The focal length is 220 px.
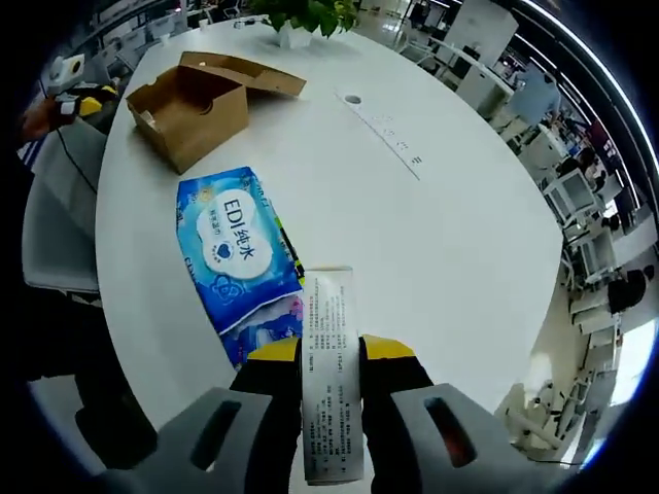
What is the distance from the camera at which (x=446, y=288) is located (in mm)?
286

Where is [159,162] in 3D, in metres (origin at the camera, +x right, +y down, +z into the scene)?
(-0.304, -0.145, 0.276)

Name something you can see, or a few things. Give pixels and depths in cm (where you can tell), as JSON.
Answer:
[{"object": "small white printed box", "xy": [330, 386], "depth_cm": 8.3}, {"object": "grey chair", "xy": [57, 237]}]

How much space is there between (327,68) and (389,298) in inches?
24.80

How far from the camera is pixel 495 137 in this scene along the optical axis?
0.558 metres

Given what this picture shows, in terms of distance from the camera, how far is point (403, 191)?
0.336 metres

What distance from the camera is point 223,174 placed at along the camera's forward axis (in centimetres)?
23.7

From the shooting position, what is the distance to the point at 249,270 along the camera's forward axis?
0.207 m

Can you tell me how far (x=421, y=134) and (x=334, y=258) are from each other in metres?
0.368

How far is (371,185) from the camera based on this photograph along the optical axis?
32.8 cm

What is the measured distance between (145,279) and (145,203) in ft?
0.411

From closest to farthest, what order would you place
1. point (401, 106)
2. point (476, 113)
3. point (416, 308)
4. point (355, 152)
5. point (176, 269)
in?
1. point (176, 269)
2. point (416, 308)
3. point (355, 152)
4. point (401, 106)
5. point (476, 113)

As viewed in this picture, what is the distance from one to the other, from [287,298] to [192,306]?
0.417ft

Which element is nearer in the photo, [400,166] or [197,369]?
[197,369]

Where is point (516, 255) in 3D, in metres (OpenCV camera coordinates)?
(0.412, 0.027, 0.350)

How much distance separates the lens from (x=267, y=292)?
20.1cm

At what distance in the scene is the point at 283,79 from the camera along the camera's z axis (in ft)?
0.980

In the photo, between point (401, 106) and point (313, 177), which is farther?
point (401, 106)
